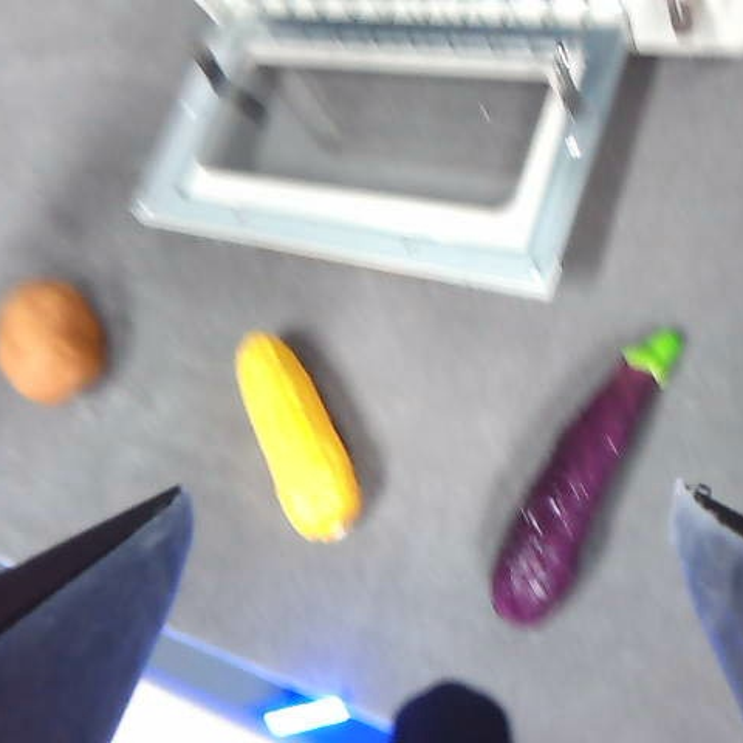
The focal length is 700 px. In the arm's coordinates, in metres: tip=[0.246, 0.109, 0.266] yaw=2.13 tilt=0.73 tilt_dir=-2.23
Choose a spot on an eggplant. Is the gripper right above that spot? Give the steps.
Eggplant: pixel (581, 479)
Spot straight below the gripper: (575, 559)
Gap right in the image ≈ 0.006 m
Gap up in the image ≈ 0.039 m
Image right, in the arm's axes = (cos(yaw), sin(yaw)) = (cos(2.13), sin(2.13)) = (-0.531, 0.848)
Image up, in the arm's axes = (-sin(yaw), cos(yaw)) = (-0.848, -0.531)
Move = gap right × image right + gap up × image up = 0.006 × (-0.531, 0.848) + 0.039 × (-0.848, -0.531) = (-0.036, -0.016) m
Target = tip + move = (0.246, 0.109) + (-0.036, -0.016) = (0.210, 0.093) m
Length of the move = √((-0.036)² + (-0.016)²) = 0.039 m
Lined up (within 0.02 m)? 0.039 ≥ 0.02, so no
